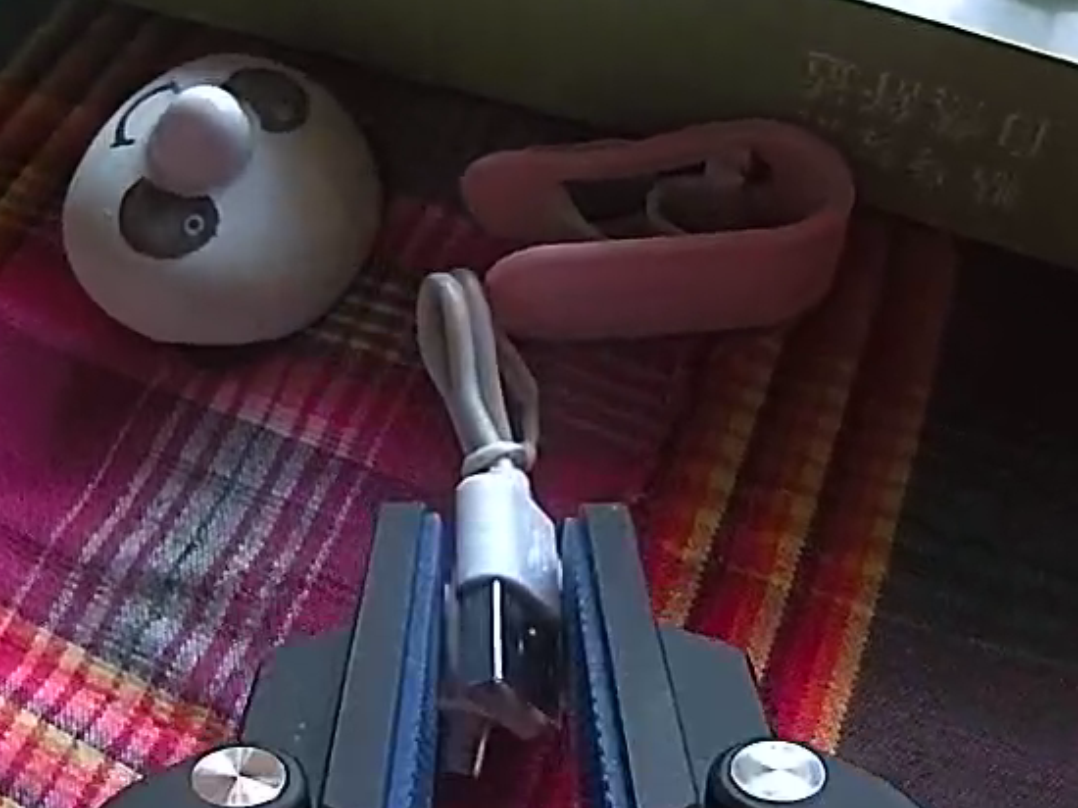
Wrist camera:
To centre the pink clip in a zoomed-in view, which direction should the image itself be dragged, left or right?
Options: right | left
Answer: left
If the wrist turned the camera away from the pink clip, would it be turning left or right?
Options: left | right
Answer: left
